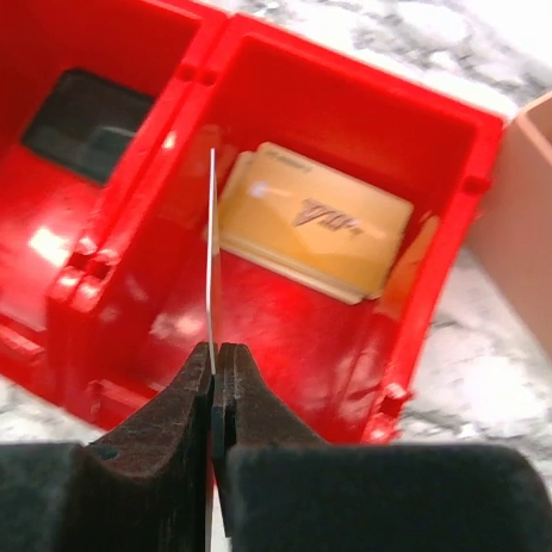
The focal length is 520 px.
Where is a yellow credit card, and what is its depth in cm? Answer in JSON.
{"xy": [309, 219], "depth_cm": 26.4}
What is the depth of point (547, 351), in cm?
25.0
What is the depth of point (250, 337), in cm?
25.6
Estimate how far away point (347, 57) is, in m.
0.208
